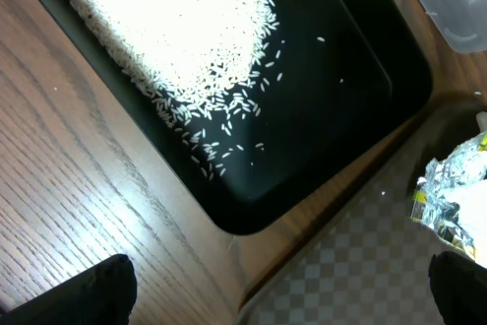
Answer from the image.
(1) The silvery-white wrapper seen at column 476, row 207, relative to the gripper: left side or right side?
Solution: Right.
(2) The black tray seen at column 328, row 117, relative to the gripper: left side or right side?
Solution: Right.
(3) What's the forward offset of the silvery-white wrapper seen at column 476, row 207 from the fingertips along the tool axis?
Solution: Approximately 14 cm.
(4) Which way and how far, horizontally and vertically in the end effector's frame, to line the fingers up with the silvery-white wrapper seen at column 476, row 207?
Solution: Right: 16 cm and down: 7 cm.
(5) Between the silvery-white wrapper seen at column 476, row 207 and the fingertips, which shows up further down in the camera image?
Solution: The fingertips.
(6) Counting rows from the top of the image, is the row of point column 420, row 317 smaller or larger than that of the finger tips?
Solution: Larger.
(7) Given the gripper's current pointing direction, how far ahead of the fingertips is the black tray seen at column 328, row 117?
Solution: Approximately 17 cm.
